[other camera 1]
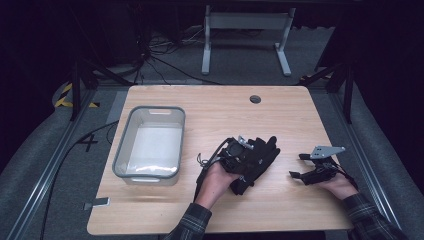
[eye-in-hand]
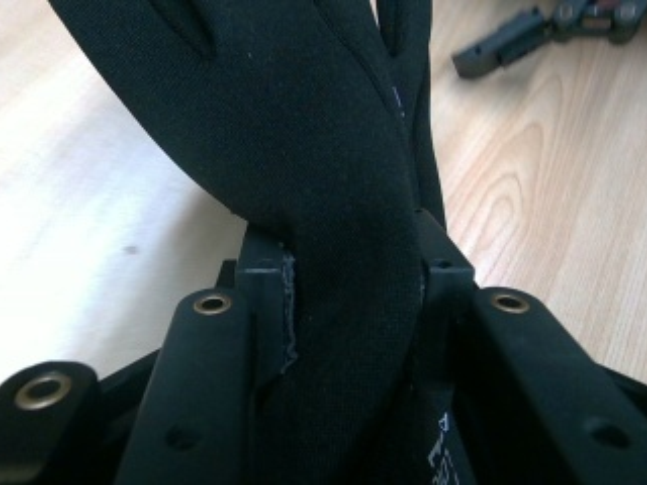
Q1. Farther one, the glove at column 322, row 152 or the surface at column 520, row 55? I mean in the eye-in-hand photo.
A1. The surface at column 520, row 55.

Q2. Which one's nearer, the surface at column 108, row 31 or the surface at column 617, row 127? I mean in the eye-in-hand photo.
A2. The surface at column 108, row 31.

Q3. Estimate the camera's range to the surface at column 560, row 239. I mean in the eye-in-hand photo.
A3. Approx. 8 in.

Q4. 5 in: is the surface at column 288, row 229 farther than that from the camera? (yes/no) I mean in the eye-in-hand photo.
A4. No.

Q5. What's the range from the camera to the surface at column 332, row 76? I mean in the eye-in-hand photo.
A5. Approx. 3 in.

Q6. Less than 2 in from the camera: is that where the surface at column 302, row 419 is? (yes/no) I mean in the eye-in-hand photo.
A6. No.

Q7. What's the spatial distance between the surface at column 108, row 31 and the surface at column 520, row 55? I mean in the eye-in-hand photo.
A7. Approx. 8 in.

